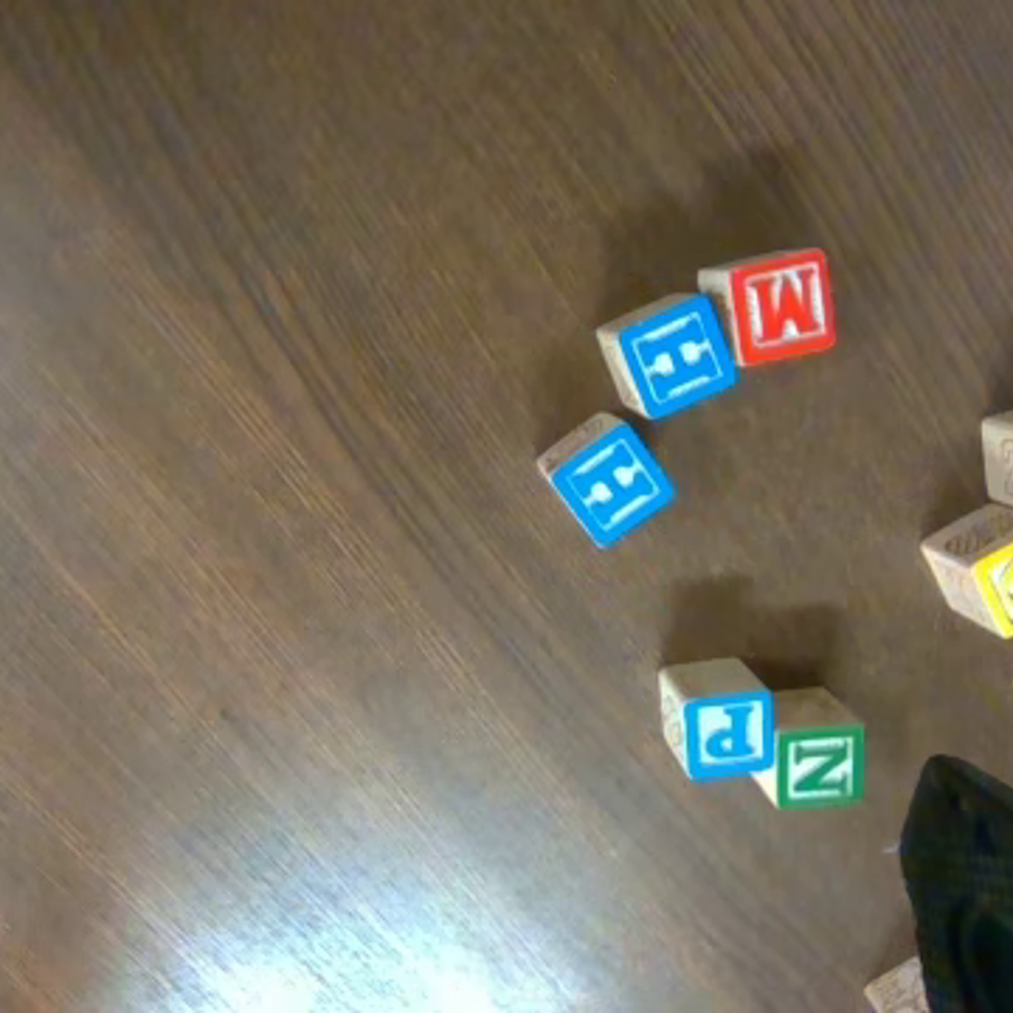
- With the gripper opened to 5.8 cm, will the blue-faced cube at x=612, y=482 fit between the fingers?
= Yes
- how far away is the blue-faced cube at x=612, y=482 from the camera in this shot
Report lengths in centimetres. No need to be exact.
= 29
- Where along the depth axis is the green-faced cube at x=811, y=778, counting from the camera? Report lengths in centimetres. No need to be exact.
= 31
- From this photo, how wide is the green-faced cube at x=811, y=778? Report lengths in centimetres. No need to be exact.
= 3
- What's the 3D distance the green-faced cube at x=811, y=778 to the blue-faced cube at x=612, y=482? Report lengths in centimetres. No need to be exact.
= 13
